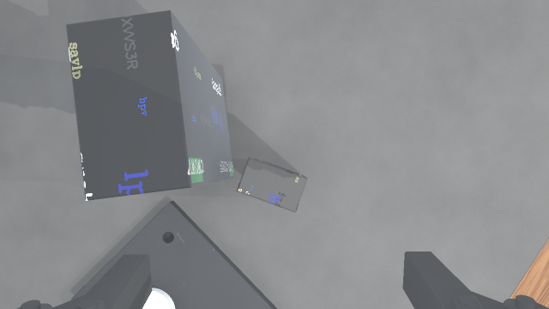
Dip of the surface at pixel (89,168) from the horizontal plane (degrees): 0 deg
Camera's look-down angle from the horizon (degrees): 88 deg
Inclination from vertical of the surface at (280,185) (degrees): 90 deg
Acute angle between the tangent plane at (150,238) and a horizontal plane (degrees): 0 deg
